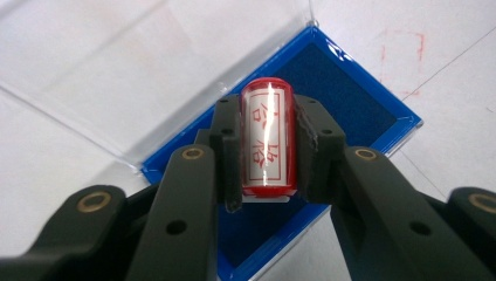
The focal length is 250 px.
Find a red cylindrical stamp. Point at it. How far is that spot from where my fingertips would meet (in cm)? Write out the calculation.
Where the fingertips would meet: at (259, 129), depth ≈ 10.8 cm
Red cylindrical stamp: at (267, 101), depth ≈ 10.1 cm
Ahead = object depth - fingertip depth = 10.1 - 10.8 = -0.7 cm
Right of the fingertips ≈ 0.3 cm
Down from the fingertips ≈ -1.1 cm
Distance = sqrt(ahead^2 + right^2 + down^2) = sqrt((-0.7)^2 + 0.3^2 + (-1.1)^2) = 1.3 cm
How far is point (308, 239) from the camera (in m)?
0.14
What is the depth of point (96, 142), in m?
0.16
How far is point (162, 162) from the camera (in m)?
0.14
